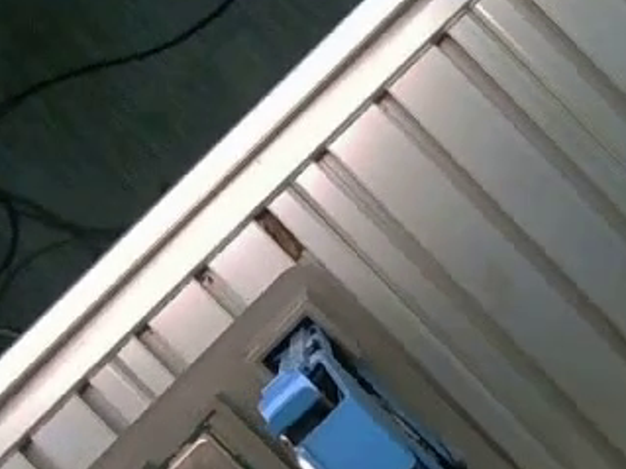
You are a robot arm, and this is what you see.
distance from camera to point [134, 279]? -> 36.9 cm
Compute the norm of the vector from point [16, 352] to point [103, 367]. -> 4.2 cm
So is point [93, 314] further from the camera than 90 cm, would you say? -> no
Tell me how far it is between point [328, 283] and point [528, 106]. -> 12.6 cm
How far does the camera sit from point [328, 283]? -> 36.8 cm
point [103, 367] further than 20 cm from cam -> yes
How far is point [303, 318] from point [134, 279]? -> 9.0 cm
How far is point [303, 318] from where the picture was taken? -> 33.2 cm
